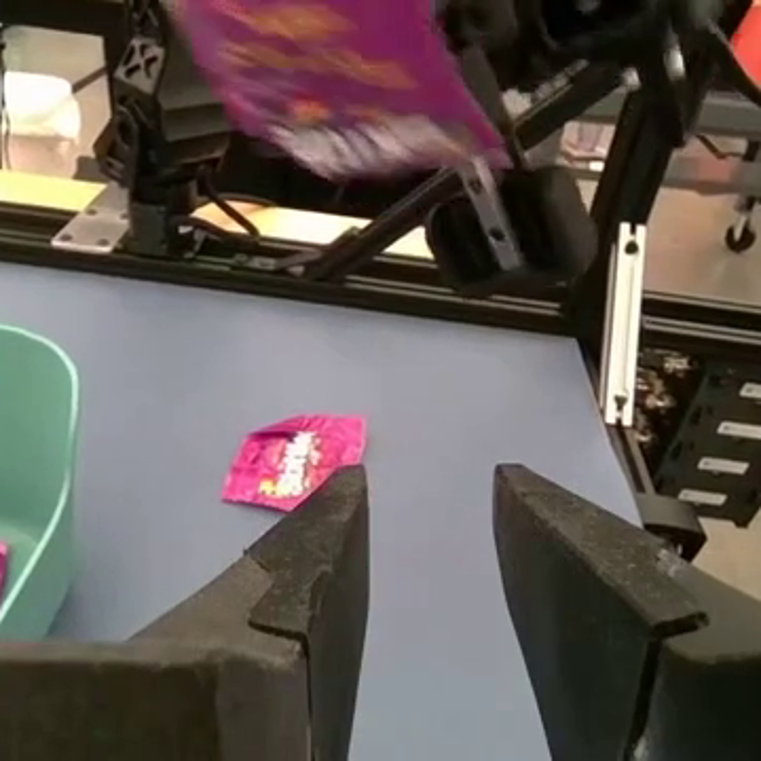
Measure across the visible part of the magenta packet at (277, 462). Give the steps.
Real size ≈ 7.7 cm
Edges: (233, 462), (360, 462)
Size in the image = 360 - 233 = 127 px
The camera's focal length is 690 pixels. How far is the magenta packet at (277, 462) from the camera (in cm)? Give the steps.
Depth = focal length × real size / size in the image = 690 × 7.7 / 127 = 41.8 cm
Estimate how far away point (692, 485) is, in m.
0.654
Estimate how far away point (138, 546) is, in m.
0.363
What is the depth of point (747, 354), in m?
0.575
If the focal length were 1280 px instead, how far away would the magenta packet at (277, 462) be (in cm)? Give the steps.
Depth = focal length × real size / size in the image = 1280 × 7.7 / 127 = 77.6 cm
